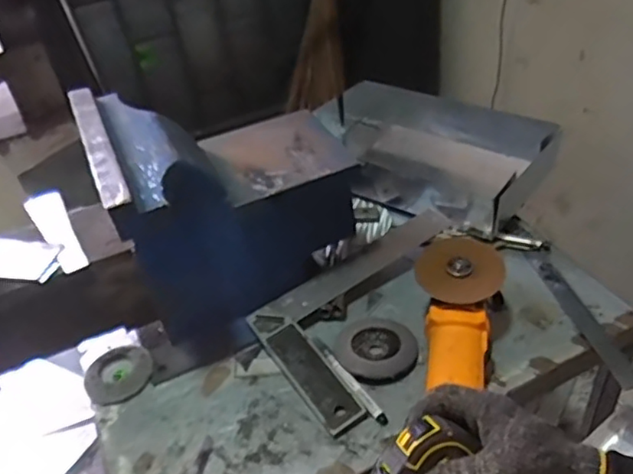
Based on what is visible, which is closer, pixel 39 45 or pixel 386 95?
pixel 386 95

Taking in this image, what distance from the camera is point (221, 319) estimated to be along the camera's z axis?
729 millimetres

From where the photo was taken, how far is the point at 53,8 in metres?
1.508

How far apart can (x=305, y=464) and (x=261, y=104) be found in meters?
1.383

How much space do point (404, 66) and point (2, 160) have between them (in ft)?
3.419

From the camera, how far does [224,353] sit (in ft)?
2.422

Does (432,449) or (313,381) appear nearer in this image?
(432,449)

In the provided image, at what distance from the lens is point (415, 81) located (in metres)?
1.615

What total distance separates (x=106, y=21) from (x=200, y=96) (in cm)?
31.4

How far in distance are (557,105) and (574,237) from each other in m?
0.323

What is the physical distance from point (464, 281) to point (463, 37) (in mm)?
956

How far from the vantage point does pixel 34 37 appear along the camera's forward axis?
1524 millimetres

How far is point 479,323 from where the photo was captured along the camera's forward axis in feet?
2.081

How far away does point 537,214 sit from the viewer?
143.6cm

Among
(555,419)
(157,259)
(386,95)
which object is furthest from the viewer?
(555,419)

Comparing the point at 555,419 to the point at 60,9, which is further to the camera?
the point at 60,9

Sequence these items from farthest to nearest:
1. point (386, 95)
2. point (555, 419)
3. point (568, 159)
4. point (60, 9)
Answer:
1. point (60, 9)
2. point (568, 159)
3. point (555, 419)
4. point (386, 95)

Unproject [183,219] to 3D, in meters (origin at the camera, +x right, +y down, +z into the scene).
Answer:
(-0.135, -0.018, 0.635)

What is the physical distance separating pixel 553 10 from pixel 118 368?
1024 mm

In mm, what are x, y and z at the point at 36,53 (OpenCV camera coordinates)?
(-681, -449, 1539)

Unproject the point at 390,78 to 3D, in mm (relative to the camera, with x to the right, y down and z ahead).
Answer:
(205, -432, 1634)

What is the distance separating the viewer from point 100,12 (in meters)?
1.562

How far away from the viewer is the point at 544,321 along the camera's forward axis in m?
0.707
